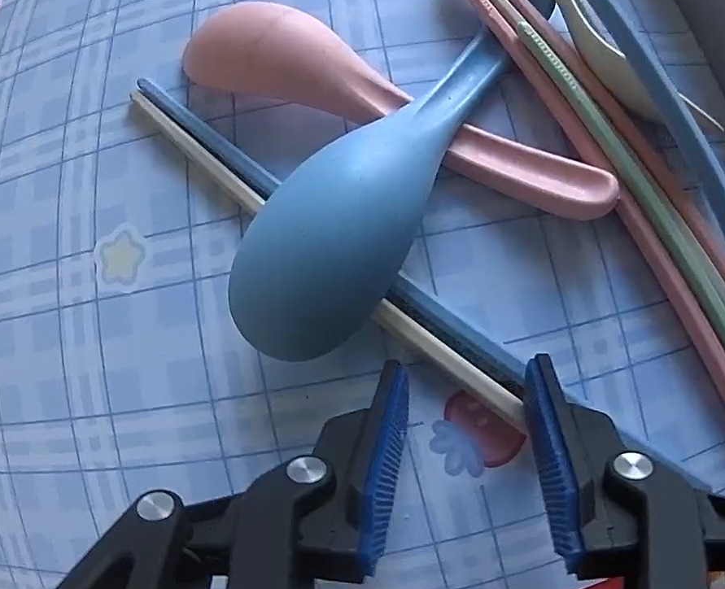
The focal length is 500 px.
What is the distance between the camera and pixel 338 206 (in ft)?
0.363

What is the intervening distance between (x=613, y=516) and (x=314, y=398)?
85mm

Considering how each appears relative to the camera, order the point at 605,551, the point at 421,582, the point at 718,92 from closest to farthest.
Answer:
the point at 605,551
the point at 421,582
the point at 718,92

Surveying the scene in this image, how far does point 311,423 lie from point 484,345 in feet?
0.167

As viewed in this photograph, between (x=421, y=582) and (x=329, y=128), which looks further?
(x=329, y=128)

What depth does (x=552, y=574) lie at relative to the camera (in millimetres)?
121

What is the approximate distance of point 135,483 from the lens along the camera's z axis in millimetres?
131

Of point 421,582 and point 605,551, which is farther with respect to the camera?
point 421,582

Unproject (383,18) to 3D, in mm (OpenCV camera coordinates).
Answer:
(4, -94, 153)

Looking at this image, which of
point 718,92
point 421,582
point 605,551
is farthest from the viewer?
point 718,92

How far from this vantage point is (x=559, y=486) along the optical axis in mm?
77

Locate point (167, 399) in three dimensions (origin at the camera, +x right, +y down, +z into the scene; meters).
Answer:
(-0.057, 0.030, 0.135)

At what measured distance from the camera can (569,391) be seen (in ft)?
0.422

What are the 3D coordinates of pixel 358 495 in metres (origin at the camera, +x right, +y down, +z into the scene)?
(-0.002, 0.034, 0.079)

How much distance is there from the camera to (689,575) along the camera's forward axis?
48mm

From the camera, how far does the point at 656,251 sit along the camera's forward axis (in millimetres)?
125

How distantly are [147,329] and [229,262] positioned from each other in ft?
0.106

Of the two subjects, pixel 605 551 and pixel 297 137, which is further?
pixel 297 137

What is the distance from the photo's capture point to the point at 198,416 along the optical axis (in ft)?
0.439

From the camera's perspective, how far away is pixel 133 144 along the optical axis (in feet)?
0.490

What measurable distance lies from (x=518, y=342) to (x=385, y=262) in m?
0.048

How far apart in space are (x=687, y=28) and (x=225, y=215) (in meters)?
0.189

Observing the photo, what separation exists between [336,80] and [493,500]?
0.125 meters
